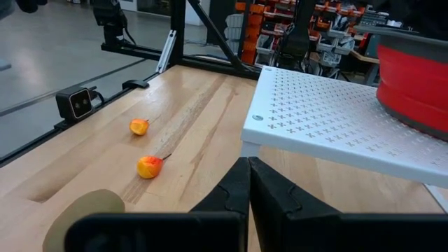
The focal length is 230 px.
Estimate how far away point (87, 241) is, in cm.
3.6
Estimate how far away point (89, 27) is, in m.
4.78
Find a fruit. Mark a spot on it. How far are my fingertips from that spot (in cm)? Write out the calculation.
Where the fingertips would meet: pixel (247, 166), depth ≈ 10.9 cm
Fruit: pixel (138, 125), depth ≈ 37.8 cm
Forward = object depth - fingertip depth = 37.8 - 10.9 = 26.9 cm
Right of the fingertips ≈ -15.4 cm
Down from the fingertips ≈ -2.2 cm
Total distance = √(forward² + right² + down²) = √(26.9² + (-15.4)² + (-2.2)²) = 31.1 cm
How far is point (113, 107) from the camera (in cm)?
46.0
